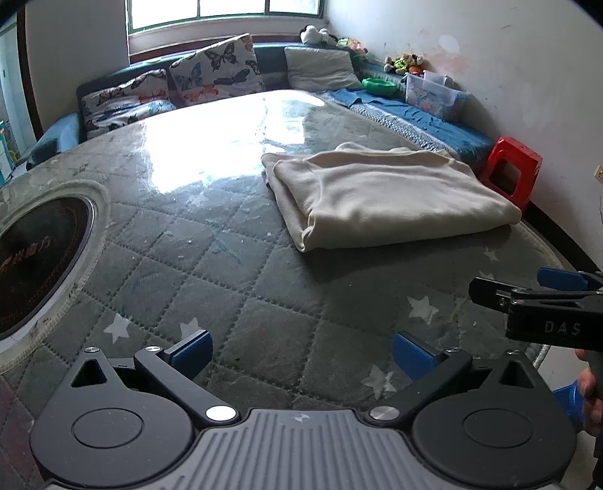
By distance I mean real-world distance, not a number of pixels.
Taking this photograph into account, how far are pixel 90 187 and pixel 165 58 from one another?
1.78 meters

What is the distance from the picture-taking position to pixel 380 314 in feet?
0.63

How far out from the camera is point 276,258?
8.75 inches

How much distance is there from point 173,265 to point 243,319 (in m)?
0.08

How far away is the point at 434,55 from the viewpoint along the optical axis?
4.833ft

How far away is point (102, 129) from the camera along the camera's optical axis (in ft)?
3.70

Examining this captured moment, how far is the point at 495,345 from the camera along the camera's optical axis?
0.562 ft

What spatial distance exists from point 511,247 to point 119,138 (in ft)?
2.08

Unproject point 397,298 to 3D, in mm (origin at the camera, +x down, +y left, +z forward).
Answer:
(26, -73, 201)

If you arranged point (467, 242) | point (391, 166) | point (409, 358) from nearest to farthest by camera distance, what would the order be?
point (409, 358), point (467, 242), point (391, 166)

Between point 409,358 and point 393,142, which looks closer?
point 409,358

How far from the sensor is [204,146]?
0.35m

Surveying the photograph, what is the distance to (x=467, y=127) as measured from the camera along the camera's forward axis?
1.50 meters

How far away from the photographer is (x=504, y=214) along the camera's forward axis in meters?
0.25

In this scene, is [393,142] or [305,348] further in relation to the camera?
[393,142]

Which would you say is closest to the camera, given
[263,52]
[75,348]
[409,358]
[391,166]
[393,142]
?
[409,358]

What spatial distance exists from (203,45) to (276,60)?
2.147 ft

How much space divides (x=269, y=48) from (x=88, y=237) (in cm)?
212.3

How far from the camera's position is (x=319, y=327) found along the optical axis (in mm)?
183

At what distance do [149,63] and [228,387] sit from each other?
6.809 ft

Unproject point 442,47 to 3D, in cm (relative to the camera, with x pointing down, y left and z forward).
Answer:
(-161.1, -105.2, 137.1)

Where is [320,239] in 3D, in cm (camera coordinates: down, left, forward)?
(-1.8, -1.5, 20.3)

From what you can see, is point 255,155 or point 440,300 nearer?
point 440,300
